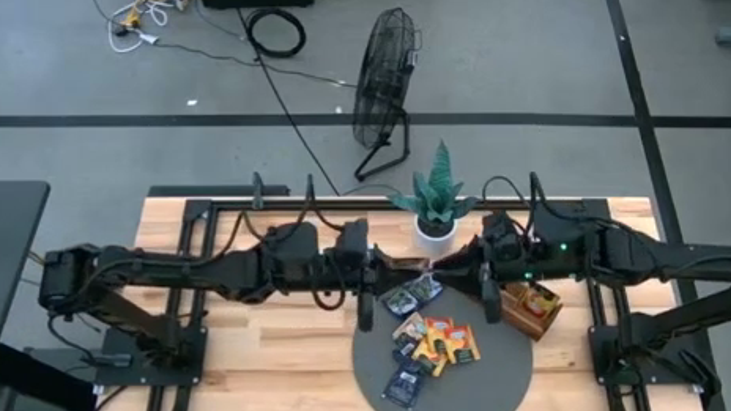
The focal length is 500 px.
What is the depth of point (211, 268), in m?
0.711
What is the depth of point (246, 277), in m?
0.718
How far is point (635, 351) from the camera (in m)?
0.908
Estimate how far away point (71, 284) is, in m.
0.673
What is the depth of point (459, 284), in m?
0.727
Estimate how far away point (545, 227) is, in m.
0.618
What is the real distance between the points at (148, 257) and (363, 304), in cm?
29.8
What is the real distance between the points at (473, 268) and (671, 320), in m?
0.401
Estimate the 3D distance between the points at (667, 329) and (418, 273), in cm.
44.7
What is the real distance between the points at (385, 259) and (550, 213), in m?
0.252
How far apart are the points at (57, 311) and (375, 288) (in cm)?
43.7
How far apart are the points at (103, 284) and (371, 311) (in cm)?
35.7
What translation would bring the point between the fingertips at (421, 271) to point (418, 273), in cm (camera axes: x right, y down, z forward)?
-0.5, 0.3, -0.9
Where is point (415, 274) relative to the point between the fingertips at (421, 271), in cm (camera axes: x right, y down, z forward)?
-1.0, 0.5, -0.9
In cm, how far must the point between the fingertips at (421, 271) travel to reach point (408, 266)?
2.2
